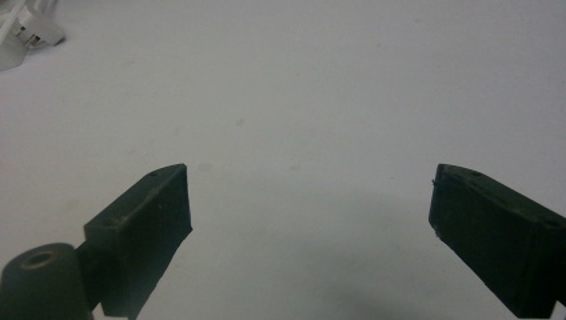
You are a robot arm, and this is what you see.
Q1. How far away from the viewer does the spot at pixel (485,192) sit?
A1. 7.4 centimeters

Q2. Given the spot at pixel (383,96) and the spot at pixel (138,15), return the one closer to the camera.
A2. the spot at pixel (383,96)

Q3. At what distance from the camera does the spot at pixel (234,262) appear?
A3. 14.5 centimeters

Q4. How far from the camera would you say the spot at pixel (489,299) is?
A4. 12.0 centimeters

